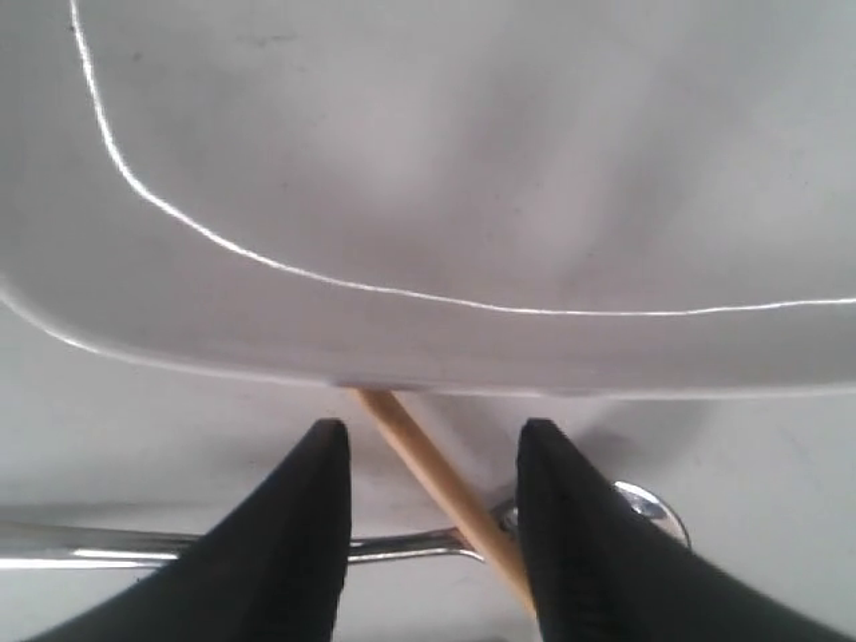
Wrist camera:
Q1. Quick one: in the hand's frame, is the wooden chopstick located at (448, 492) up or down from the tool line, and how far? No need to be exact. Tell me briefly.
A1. It's 2 cm down in the gripper's frame.

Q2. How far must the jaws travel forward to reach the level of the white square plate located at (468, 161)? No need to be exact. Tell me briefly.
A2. 5 cm more.

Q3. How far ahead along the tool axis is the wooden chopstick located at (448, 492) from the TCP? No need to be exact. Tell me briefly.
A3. About 2 cm along the axis.

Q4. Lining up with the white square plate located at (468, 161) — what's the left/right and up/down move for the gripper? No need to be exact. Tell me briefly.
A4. Shift 1 cm to the right and 5 cm up.

